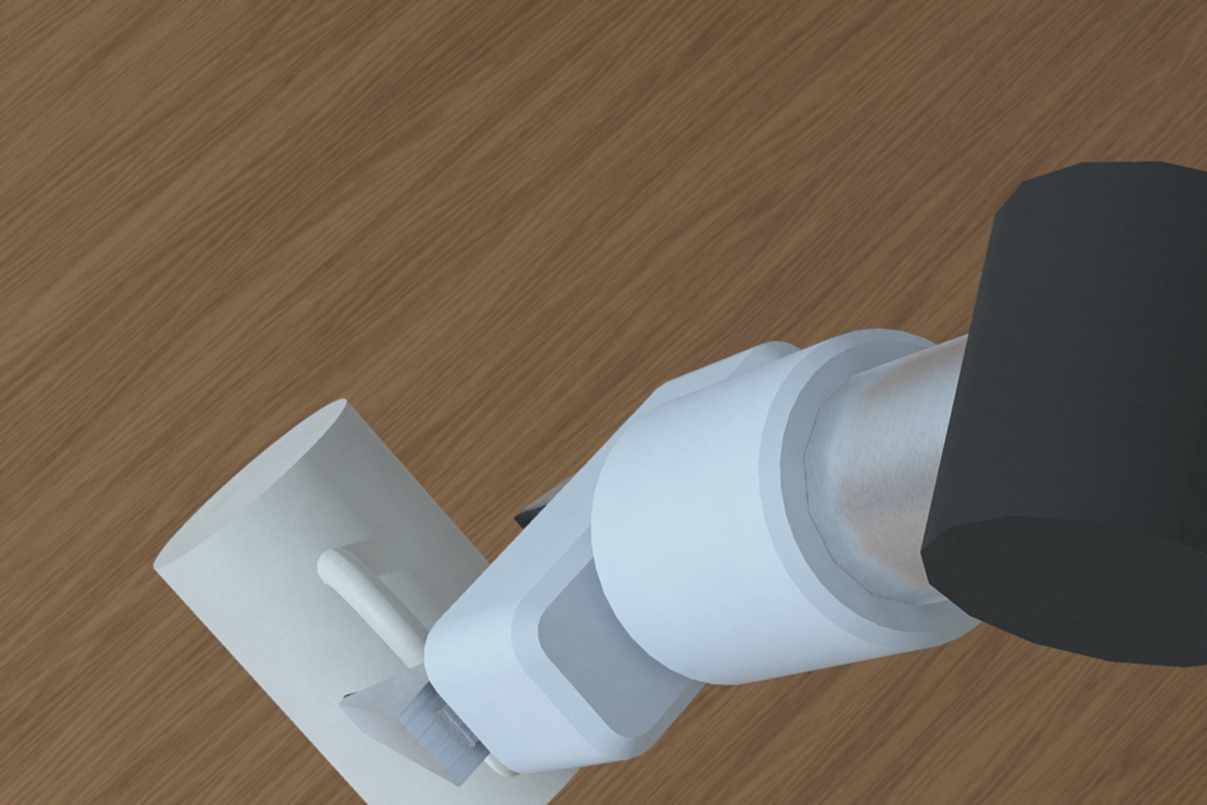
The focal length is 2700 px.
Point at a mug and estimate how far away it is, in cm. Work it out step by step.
Pixel: (337, 596)
Opposite edges: (295, 723), (483, 558)
Size in pixels = √((483 − 295)² + (723 − 558)²) = 250 px
True size ≈ 6.8 cm
Distance = focal length × true size ÷ size in pixels = 2700 × 6.8 ÷ 250 = 73.4 cm
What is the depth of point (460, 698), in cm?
60.5
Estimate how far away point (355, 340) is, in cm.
179.1
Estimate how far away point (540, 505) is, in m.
0.721
